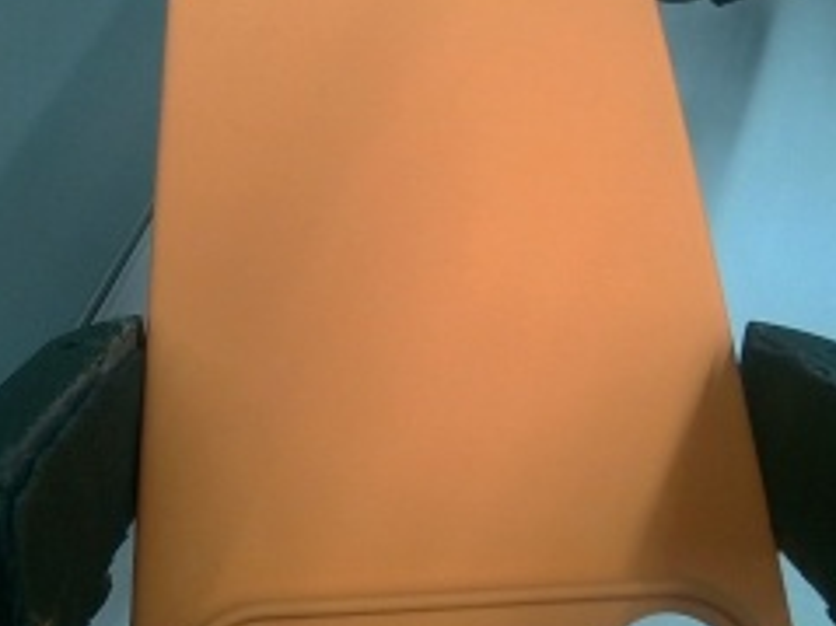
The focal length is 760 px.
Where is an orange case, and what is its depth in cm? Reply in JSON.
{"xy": [452, 480], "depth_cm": 8.2}
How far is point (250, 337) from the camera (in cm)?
8.7
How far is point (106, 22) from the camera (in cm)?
21.6
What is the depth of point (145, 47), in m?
0.214
